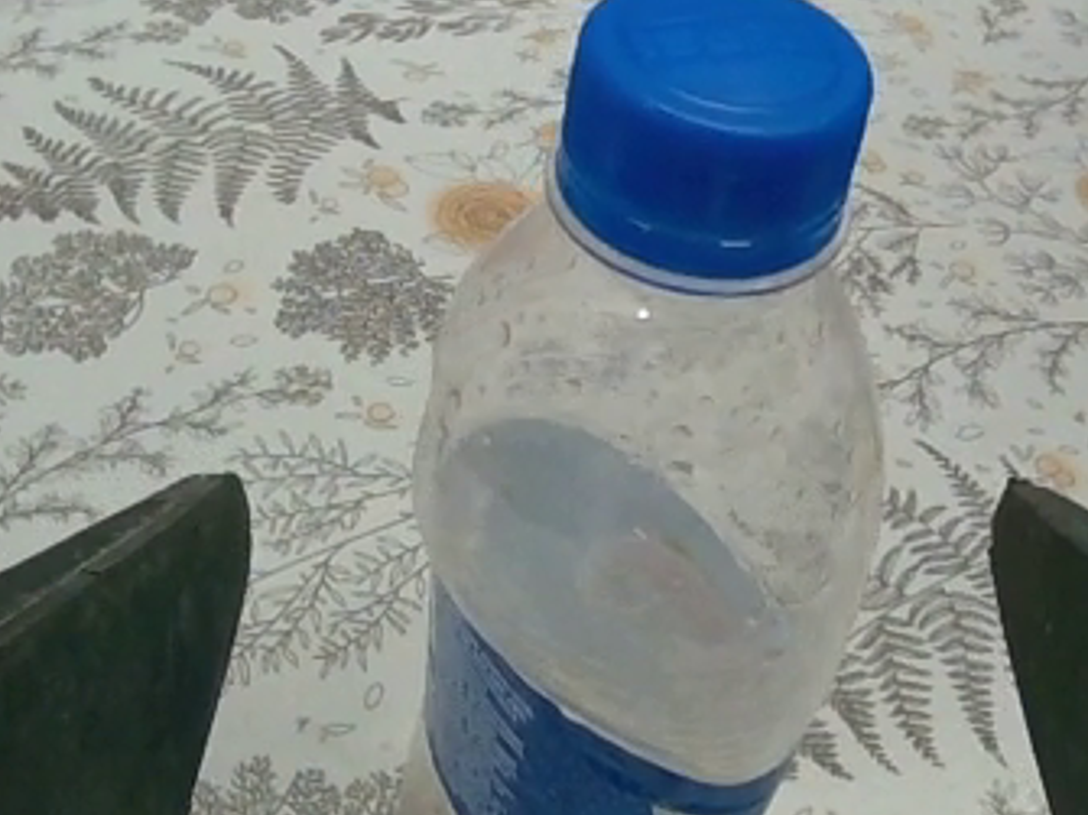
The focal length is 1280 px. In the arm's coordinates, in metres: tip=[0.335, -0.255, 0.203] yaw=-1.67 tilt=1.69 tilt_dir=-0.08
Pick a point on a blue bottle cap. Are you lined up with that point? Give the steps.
Blue bottle cap: at (719, 95)
Where the gripper would land if it went straight down: (622, 513)
Offset right in the picture ≈ 0.000 m
Offset up in the picture ≈ 0.006 m
Picture right, in the arm's axes = (cos(yaw), sin(yaw)) = (cos(-1.67), sin(-1.67)) = (-0.099, -0.995)
Picture up, in the arm's axes = (-sin(yaw), cos(yaw)) = (0.995, -0.099)
Move = offset right × picture right + offset up × picture up = 0.000 × (-0.099, -0.995) + 0.006 × (0.995, -0.099) = (0.006, -0.001) m
New position = tip + move = (0.335, -0.255) + (0.006, -0.001) = (0.341, -0.256) m
Length of the move = √(0.006² + (-0.001)²) = 0.006 m
Lined up (within 0.02 m)? 0.006 < 0.02, so yes
